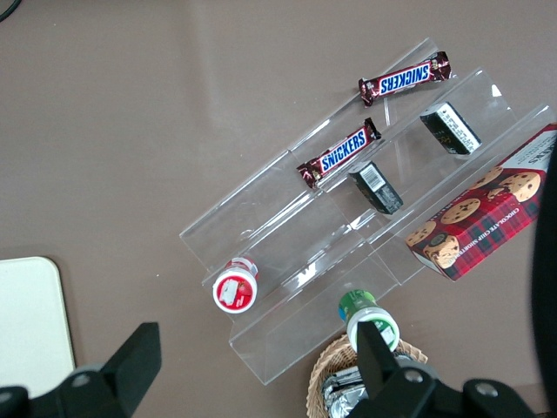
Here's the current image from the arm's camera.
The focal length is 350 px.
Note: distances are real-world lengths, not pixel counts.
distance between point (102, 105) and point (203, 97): 16.5 cm
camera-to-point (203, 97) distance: 57.3 cm
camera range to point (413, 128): 58.0 cm
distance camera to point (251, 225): 58.6 cm
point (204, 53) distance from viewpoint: 56.6 cm
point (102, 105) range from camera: 56.9 cm
